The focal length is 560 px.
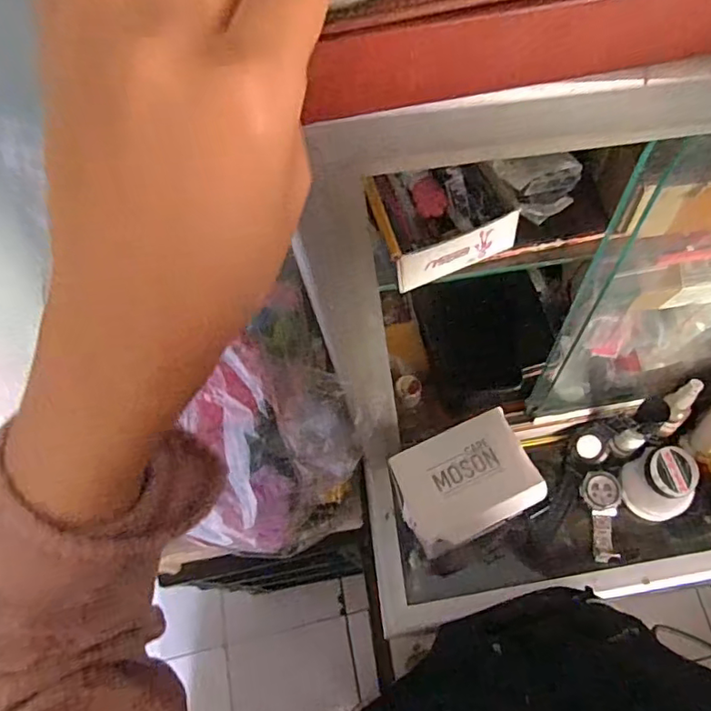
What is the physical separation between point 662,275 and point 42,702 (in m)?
0.500

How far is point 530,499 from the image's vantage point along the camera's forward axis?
0.494 m

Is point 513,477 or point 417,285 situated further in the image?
point 513,477

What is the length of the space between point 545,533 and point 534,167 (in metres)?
0.443

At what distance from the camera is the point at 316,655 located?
1.411 metres

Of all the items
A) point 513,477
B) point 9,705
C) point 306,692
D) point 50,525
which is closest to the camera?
point 50,525

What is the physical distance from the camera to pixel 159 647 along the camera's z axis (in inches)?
55.59

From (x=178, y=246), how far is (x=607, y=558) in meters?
0.587

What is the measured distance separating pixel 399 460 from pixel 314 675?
1128 millimetres

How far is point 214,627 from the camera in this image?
4.786 ft

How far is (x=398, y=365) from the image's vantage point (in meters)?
0.576

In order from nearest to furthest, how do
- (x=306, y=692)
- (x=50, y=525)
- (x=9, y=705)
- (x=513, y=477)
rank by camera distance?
(x=50, y=525) → (x=9, y=705) → (x=513, y=477) → (x=306, y=692)

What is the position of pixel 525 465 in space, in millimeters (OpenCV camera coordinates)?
(160, 103, 502)

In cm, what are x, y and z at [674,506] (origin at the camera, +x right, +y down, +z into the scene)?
(36.1, 17.2, 58.0)

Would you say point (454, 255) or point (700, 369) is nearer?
point (454, 255)

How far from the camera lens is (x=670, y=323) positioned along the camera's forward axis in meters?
0.506

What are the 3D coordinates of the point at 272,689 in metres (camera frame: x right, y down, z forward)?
(-0.203, 0.835, 1.386)

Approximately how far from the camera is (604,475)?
2.030ft

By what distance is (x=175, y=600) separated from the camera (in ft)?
4.784

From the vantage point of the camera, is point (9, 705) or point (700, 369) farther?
point (700, 369)

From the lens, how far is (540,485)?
0.494 meters

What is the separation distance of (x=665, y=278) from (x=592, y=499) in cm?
28.0

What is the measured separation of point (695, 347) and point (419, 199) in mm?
377
